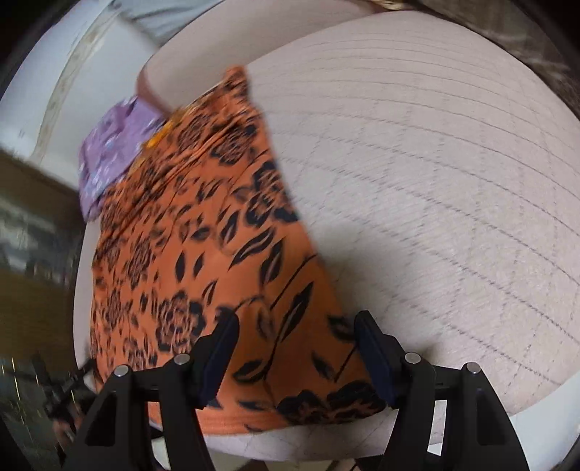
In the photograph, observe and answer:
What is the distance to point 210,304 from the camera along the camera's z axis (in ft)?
0.547

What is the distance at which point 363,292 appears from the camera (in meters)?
0.133

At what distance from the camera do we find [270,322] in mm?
142

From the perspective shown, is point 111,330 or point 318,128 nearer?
point 318,128

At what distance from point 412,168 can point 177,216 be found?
24.6cm

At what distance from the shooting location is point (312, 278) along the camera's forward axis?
0.472 ft

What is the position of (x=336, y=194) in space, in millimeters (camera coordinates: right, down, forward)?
(32, -45, 163)

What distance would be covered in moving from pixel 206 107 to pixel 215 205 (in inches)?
8.50

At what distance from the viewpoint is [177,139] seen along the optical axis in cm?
29.7

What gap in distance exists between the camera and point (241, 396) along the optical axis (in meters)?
0.129

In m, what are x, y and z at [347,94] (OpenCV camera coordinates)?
(0.057, -0.172, 0.192)

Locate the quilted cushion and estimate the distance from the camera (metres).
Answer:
(435, 180), 0.129 metres

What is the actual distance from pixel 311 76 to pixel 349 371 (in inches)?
12.91

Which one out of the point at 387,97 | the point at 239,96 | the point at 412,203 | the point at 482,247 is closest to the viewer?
the point at 482,247

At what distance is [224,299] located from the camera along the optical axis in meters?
0.162

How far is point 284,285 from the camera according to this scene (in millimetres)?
148

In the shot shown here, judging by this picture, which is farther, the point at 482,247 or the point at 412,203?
the point at 412,203

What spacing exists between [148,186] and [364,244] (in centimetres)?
33.8
